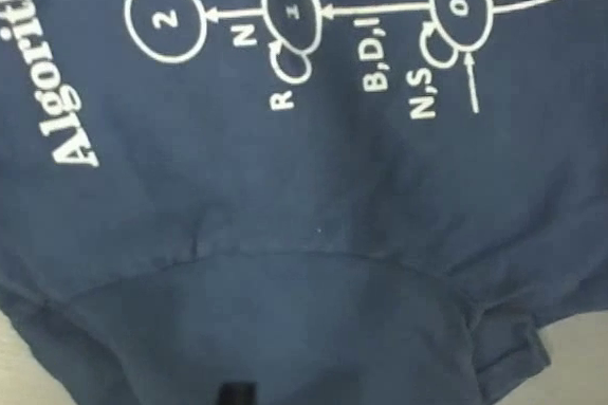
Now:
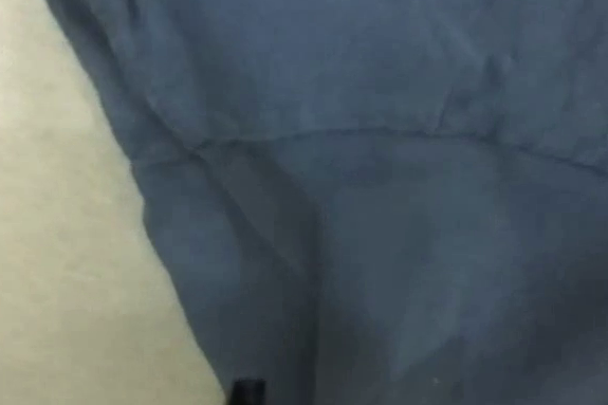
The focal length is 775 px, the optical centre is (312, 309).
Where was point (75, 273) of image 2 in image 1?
[3, 397]
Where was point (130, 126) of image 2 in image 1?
[4, 298]
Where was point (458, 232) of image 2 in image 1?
[239, 315]
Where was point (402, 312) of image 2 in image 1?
[219, 377]
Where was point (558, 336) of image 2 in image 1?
[336, 369]
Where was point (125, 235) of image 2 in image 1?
[28, 364]
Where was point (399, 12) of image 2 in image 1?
[151, 189]
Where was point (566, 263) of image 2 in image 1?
[321, 319]
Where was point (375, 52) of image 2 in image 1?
[143, 217]
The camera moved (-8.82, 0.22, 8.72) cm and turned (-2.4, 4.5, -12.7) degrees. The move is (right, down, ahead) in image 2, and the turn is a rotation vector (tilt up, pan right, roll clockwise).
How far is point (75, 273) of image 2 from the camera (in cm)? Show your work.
Match in image 1: (3, 397)
Lens distortion: small
Corrected for the turn = (3, 397) rotated by (2.4, -4.5, 12.7) degrees = (-78, 288)
Disparity in x = -78 - 75 = -153 px
Pixels from centre = -78 - 312 = -390 px
Depth = (focal length * move right - pixels from centre * move ahead) / disparity = (775 * (-8.82) - (-390) * 8.72) / (-153) = (-6835.5 - (-3400.8)) / (-153) = -3434.7 / (-153) = 22.4 cm
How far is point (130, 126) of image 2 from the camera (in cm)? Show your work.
Match in image 1: (4, 298)
Lens distortion: small
Corrected for the turn = (4, 298) rotated by (2.4, -4.5, 12.7) degrees = (-55, 188)
Disparity in x = -55 - 130 = -185 px
Pixels from centre = -55 - 312 = -367 px
Depth = (focal length * move right - pixels from centre * move ahead) / disparity = (775 * (-8.82) - (-367) * 8.72) / (-185) = (-6835.5 - (-3200.24)) / (-185) = -3635.26 / (-185) = 19.7 cm
